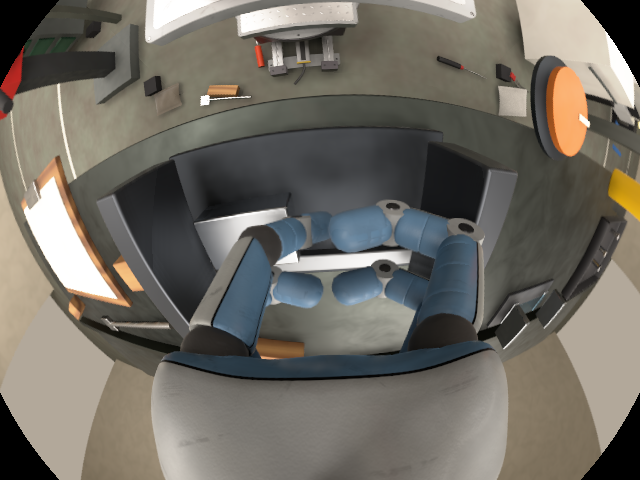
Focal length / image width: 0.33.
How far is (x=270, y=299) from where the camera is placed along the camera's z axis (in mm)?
111

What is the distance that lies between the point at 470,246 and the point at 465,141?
0.15m

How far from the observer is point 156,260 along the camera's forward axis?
3.89 inches

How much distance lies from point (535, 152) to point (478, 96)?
1073 millimetres

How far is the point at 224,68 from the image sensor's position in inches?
27.50

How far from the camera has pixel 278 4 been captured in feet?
0.36

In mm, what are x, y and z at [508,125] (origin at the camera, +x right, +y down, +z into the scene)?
(188, -114, 132)

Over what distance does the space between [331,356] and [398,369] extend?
14 millimetres

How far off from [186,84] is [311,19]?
70.3cm

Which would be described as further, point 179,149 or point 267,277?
point 179,149

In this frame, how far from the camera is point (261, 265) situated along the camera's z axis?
0.07 meters

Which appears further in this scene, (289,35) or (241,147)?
(289,35)

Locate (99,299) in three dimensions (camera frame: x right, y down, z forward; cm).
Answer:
(-49.3, 13.3, 28.0)

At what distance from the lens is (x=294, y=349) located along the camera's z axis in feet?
1.01

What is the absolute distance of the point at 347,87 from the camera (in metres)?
0.78

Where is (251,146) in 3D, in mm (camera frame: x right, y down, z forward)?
(-49, -66, 137)

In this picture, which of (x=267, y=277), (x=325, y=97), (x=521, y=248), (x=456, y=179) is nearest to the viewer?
(x=267, y=277)

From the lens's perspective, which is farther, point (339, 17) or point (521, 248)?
point (339, 17)

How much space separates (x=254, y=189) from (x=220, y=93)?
0.94 m

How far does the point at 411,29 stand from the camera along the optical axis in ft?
1.91

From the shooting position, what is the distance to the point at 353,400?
0.99 inches

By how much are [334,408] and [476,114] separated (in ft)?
0.73

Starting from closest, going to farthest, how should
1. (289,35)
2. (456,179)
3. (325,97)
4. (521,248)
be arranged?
(456,179)
(325,97)
(521,248)
(289,35)
